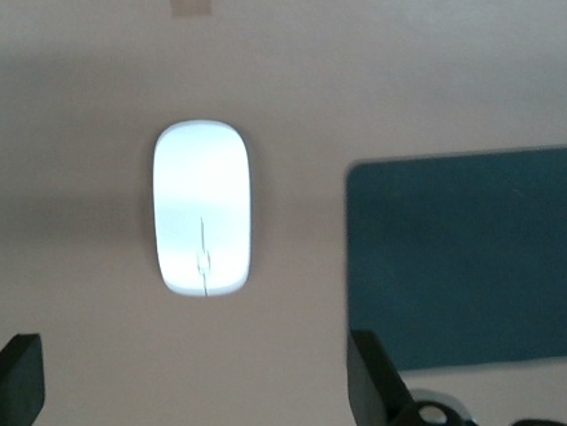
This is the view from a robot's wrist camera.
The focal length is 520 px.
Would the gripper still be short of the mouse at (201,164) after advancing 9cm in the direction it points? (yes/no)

yes

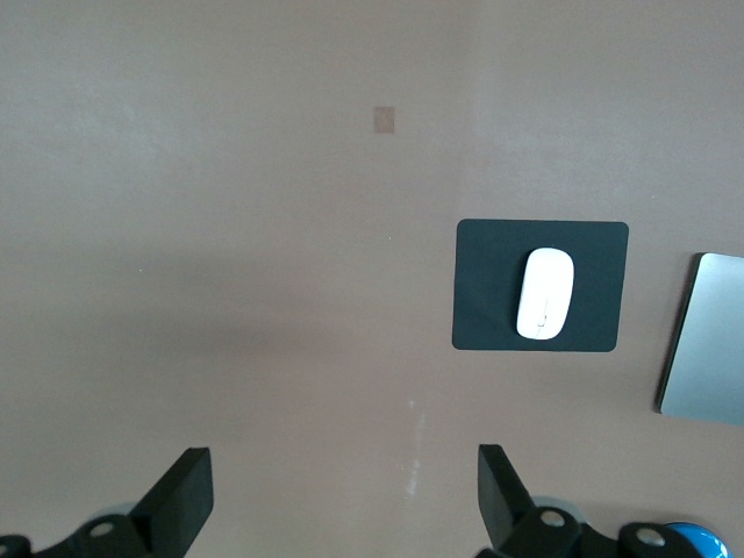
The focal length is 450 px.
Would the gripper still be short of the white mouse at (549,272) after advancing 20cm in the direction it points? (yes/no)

yes

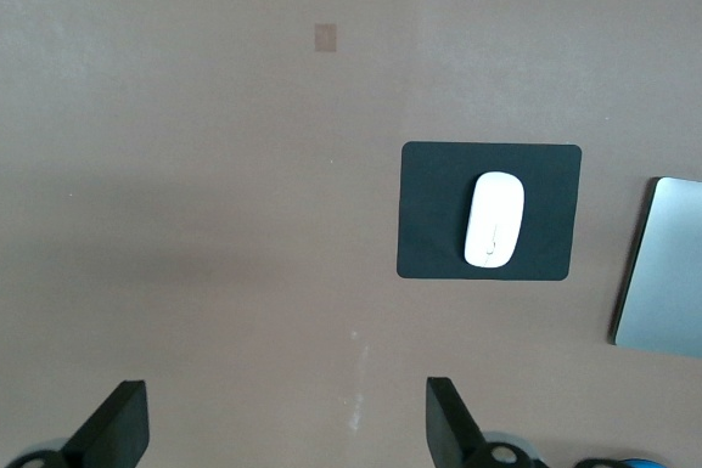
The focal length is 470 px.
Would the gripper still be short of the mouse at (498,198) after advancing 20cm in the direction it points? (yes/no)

yes

